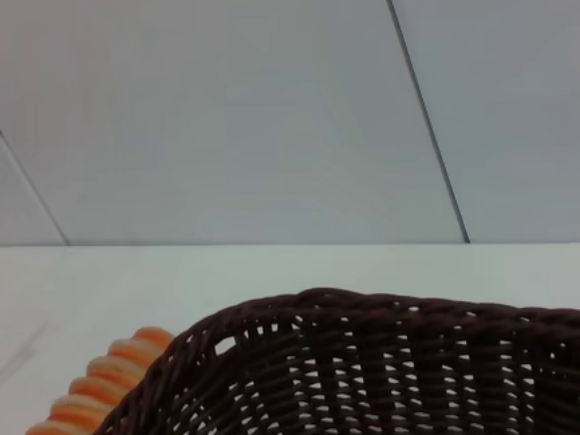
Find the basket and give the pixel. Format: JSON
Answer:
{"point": [419, 427]}
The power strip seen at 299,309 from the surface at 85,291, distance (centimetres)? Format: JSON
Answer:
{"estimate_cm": null}
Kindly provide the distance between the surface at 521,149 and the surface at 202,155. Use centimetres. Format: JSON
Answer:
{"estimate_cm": 21.3}
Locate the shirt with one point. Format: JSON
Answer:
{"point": null}
